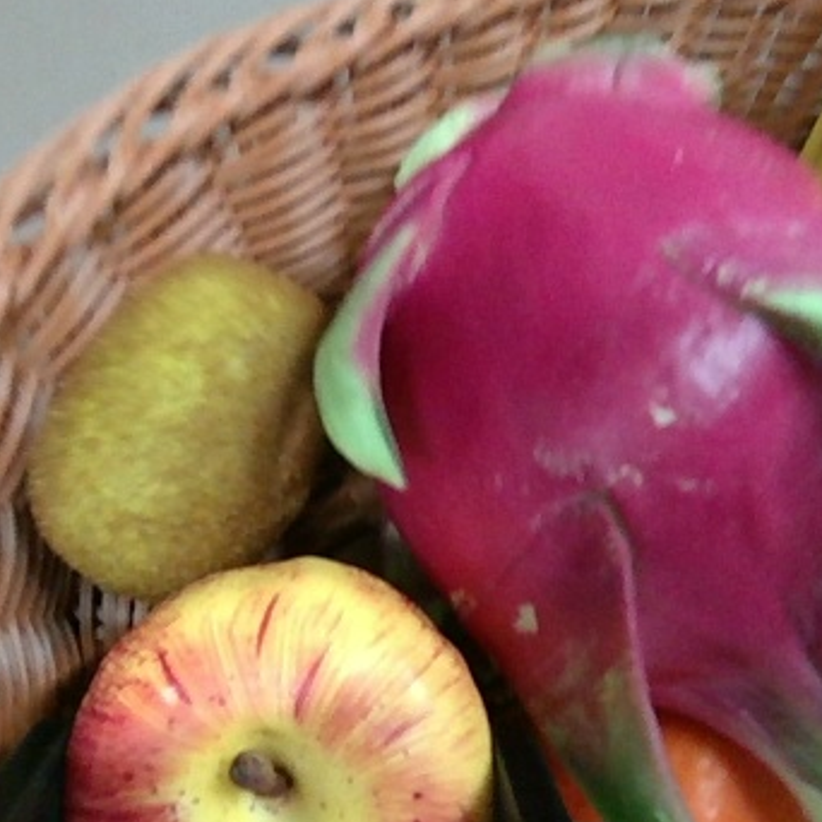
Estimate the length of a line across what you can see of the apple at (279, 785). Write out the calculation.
Actual span ≈ 6.3 cm
Edge pixels: (68, 785), (489, 785)
Apparent span = 489 - 68 = 421 px
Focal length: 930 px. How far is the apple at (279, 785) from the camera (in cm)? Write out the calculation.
Depth = focal length * actual span / apparent span = 930 * 6.3 / 421 = 13.9 cm
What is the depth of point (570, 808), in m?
0.15
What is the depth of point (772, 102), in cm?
23.9
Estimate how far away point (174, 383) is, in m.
0.16
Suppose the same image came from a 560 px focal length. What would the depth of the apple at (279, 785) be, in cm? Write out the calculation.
Depth = focal length * actual span / apparent span = 560 * 6.3 / 421 = 8.4 cm
